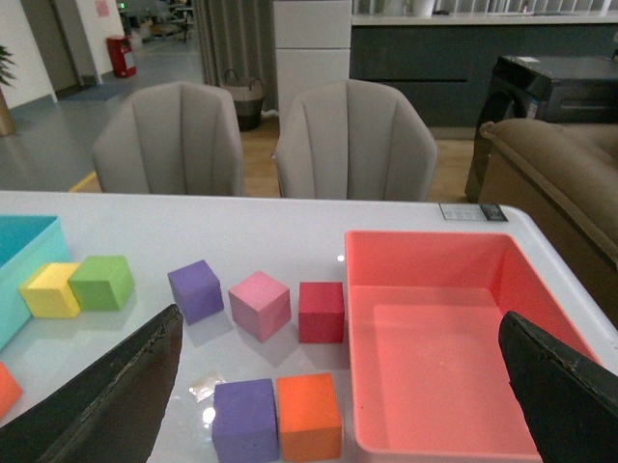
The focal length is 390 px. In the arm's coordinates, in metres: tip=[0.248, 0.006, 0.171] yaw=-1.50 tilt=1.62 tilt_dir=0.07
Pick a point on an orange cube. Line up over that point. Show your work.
Orange cube: at (310, 419)
Going straight down, the gripper lands: below the image
Gap right in the image ≈ -0.013 m
Gap up in the image ≈ 0.171 m
Image right, in the arm's axes = (cos(yaw), sin(yaw)) = (cos(-1.50), sin(-1.50)) = (0.071, -0.997)
Image up, in the arm's axes = (-sin(yaw), cos(yaw)) = (0.997, 0.071)
Move = gap right · image right + gap up · image up = -0.013 · (0.071, -0.997) + 0.171 · (0.997, 0.071) = (0.170, 0.025) m
Goal = tip + move = (0.248, 0.006) + (0.170, 0.025) = (0.418, 0.031) m
Length of the move = √(0.170² + 0.025²) = 0.172 m
Lined up before moving (within 0.02 m)? 0.172 ≥ 0.02, so no
